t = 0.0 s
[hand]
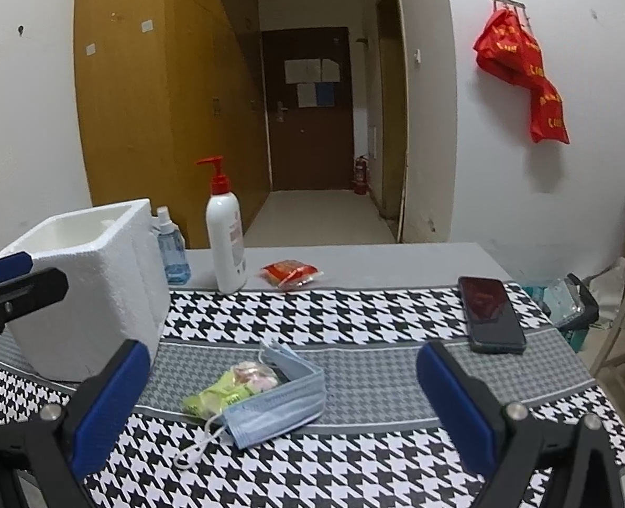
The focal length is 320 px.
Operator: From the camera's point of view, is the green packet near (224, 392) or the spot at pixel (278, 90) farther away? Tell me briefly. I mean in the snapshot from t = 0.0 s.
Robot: The spot at pixel (278, 90), by depth.
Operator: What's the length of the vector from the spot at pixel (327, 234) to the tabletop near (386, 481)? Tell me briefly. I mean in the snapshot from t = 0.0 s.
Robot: Around 2.52 metres, point to point.
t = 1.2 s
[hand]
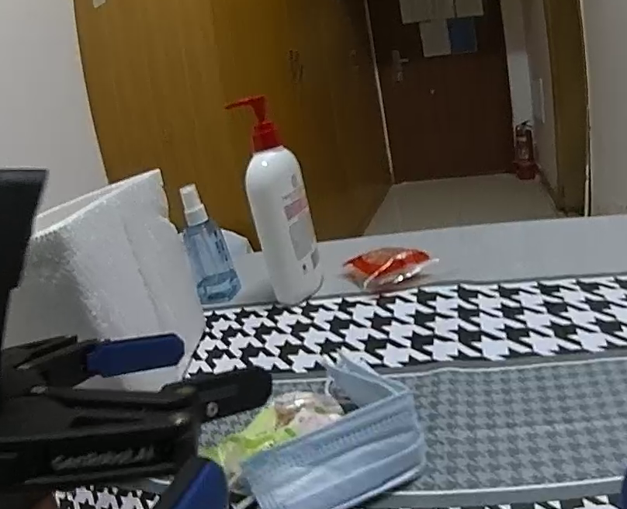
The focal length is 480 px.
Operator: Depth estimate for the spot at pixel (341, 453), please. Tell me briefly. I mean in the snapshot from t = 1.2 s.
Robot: About 0.21 metres.
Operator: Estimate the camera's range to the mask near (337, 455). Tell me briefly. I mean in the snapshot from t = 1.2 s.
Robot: Estimated at 0.21 metres.
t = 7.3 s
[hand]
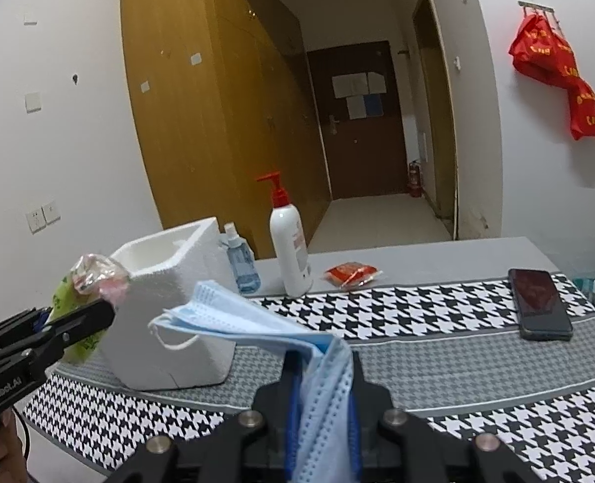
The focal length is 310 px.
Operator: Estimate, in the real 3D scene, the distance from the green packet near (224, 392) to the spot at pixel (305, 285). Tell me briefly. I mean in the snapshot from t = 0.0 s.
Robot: They're about 0.25 metres apart.
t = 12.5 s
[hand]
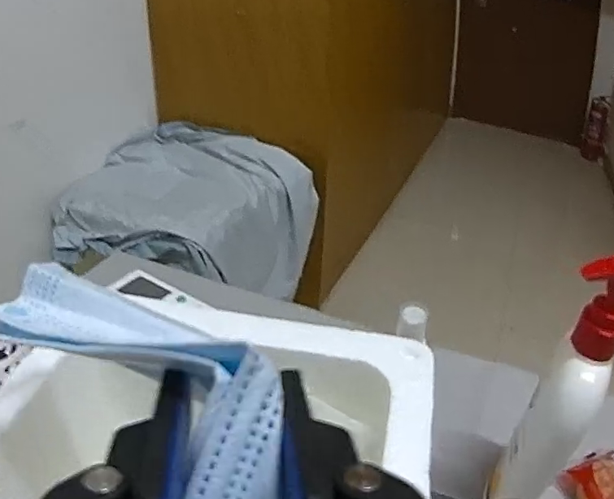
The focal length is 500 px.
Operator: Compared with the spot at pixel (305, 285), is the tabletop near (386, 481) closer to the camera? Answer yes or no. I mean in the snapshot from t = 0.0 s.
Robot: Yes.
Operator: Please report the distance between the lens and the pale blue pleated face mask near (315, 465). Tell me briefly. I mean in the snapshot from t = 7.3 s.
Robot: It's 0.07 metres away.
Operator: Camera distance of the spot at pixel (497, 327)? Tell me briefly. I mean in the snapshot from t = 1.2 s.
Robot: Estimated at 0.34 metres.
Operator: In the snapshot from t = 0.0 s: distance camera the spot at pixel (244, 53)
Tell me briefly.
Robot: It's roughly 2.54 metres from the lens.
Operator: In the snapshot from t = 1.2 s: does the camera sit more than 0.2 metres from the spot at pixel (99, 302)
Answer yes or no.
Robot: Yes.
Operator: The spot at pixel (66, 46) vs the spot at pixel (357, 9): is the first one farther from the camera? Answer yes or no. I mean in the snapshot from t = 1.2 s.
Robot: No.
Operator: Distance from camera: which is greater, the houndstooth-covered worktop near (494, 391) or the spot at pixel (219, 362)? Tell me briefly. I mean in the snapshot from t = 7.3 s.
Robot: Farther: the spot at pixel (219, 362)
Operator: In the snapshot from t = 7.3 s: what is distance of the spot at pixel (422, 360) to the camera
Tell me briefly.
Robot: The depth is 0.30 metres.
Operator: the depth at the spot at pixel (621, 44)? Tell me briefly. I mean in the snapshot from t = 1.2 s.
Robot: 1.22 metres or so.
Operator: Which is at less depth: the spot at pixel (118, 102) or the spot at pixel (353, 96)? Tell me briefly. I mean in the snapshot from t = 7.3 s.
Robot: It's the spot at pixel (118, 102).
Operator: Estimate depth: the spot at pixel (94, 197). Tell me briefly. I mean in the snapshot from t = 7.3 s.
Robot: Somewhere near 1.26 metres.
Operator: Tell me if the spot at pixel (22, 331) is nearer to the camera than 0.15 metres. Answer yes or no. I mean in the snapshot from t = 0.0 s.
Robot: No.
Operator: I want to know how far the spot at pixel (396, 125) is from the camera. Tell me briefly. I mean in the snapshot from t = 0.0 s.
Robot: I'd say 2.60 metres.
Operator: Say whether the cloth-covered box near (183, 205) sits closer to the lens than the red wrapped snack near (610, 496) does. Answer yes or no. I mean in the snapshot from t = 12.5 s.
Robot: No.
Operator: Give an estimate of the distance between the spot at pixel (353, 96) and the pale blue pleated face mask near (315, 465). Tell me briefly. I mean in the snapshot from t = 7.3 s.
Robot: The distance is about 3.99 metres.
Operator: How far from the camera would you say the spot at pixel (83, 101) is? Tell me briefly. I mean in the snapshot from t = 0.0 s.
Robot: Its depth is about 1.24 metres.
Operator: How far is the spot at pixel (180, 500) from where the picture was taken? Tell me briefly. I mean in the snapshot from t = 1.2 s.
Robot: Depth: 0.09 metres.
